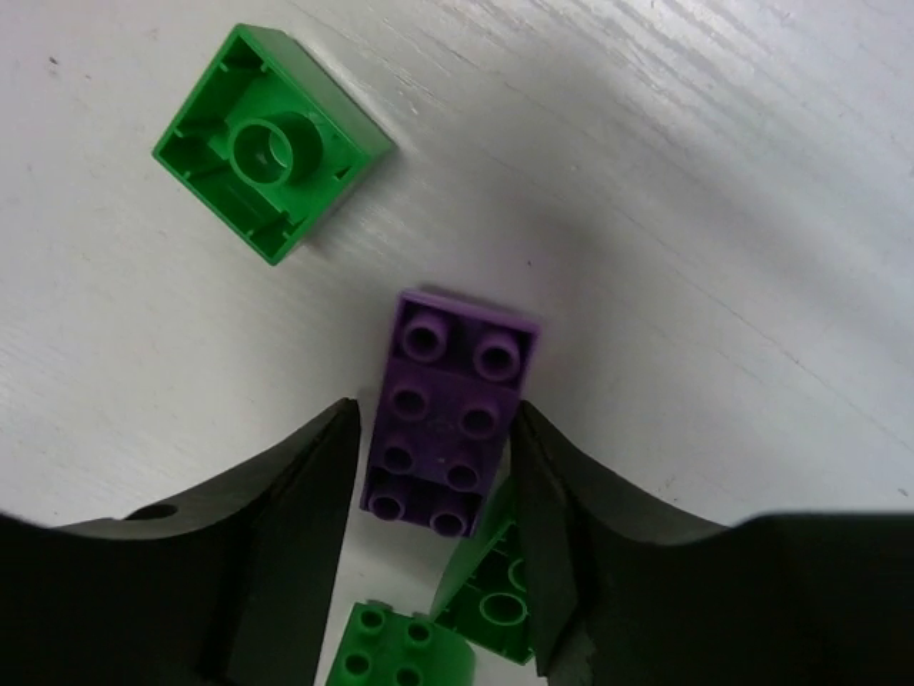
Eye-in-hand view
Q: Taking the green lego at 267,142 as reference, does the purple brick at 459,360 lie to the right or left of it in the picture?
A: Right
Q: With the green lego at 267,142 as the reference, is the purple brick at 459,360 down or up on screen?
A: Down
